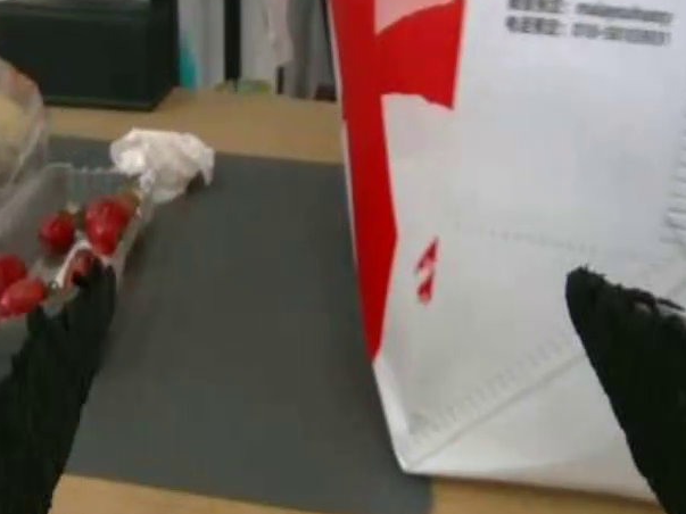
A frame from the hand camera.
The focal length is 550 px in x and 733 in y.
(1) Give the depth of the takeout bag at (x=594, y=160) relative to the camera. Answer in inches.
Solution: approx. 8.9 in
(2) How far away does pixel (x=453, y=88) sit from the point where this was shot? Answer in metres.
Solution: approx. 0.231 m
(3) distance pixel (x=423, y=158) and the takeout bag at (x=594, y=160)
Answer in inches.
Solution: approx. 2.6 in
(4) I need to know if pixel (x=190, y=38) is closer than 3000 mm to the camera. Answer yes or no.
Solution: yes
